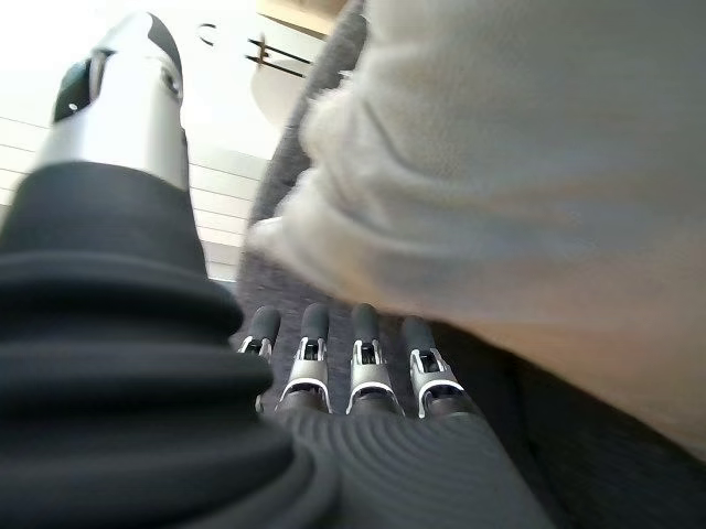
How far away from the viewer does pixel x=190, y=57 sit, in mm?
1175 millimetres

